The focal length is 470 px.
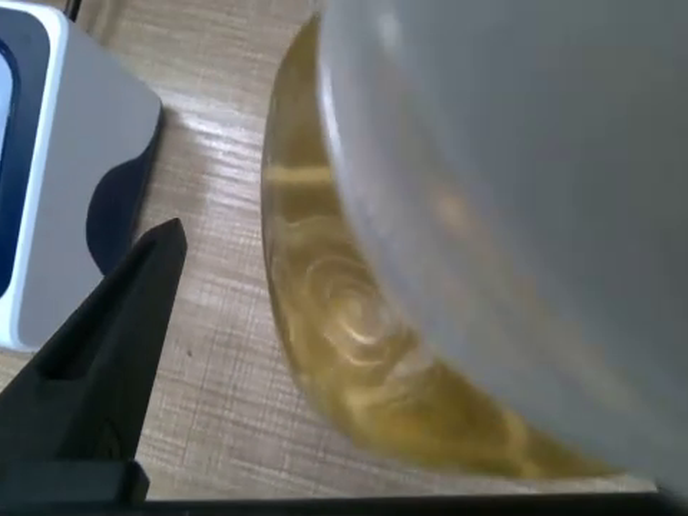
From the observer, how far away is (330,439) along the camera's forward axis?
0.572 feet

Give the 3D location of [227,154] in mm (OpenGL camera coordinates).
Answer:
(-48, 42, -189)

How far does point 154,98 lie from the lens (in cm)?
18.7

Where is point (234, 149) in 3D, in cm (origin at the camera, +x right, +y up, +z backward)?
(-4.5, 4.4, -18.9)

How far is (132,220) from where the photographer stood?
18.7 centimetres

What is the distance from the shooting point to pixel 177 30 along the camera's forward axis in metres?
0.198

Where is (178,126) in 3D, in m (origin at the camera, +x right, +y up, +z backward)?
(-0.068, 0.054, -0.191)

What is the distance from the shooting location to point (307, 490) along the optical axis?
0.565 ft

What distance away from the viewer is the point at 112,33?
197 mm

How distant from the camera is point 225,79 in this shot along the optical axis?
0.194 m

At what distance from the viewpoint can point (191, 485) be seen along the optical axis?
0.558ft

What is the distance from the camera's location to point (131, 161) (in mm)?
181
